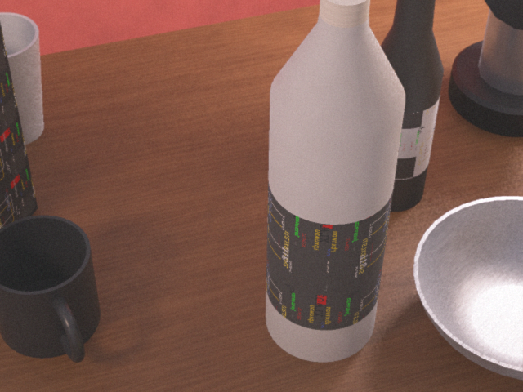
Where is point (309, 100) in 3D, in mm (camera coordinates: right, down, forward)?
(30, -59, 644)

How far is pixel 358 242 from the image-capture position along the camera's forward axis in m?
0.718

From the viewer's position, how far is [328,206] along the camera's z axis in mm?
687

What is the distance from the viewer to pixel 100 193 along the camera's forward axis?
36.96 inches

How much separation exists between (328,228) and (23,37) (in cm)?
40.5

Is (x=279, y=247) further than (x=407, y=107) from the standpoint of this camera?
No

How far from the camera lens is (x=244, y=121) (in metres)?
1.013

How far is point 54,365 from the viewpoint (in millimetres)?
804

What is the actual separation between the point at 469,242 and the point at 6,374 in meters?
0.388

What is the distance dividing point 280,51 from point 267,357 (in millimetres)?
397

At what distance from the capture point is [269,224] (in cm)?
75.0

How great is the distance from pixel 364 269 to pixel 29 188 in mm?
321

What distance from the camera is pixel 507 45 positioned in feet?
3.146

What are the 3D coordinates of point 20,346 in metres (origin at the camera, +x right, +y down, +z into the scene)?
(-0.186, 0.117, 0.803)

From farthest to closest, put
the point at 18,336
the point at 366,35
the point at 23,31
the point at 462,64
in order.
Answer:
1. the point at 462,64
2. the point at 23,31
3. the point at 18,336
4. the point at 366,35

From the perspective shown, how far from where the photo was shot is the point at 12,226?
2.641 ft

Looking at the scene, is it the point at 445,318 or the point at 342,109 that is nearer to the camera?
the point at 342,109

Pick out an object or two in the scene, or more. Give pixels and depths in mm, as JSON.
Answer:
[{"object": "bottle", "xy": [330, 185], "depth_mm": 674}]
